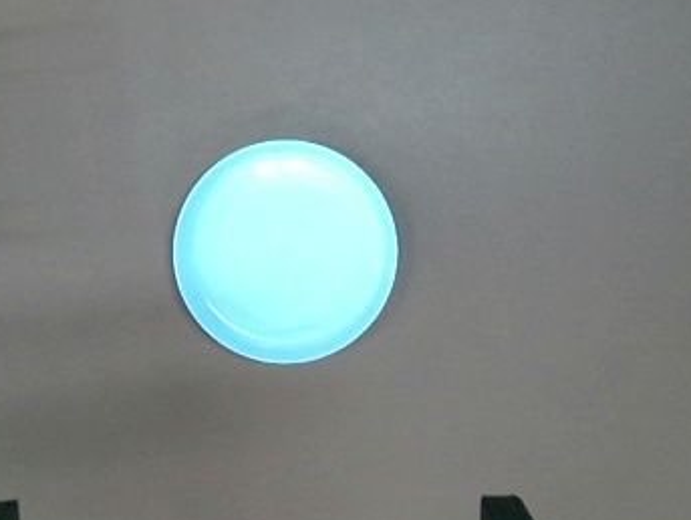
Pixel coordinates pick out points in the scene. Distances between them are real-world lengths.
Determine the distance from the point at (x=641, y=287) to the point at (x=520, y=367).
12.6 cm
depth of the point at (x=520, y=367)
68.8 cm
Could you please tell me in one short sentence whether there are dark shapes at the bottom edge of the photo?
Yes, there are two dark shapes at the bottom edge.
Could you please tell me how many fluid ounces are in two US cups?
16 fluid ounces
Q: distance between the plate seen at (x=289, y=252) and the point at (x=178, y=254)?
9.2 cm
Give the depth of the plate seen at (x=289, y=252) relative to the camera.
65.8 cm
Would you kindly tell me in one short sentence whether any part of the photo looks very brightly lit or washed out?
Yes, the middle of the round blue object looks very bright and washed out.
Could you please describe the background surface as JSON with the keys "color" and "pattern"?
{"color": "grey", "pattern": "plain"}
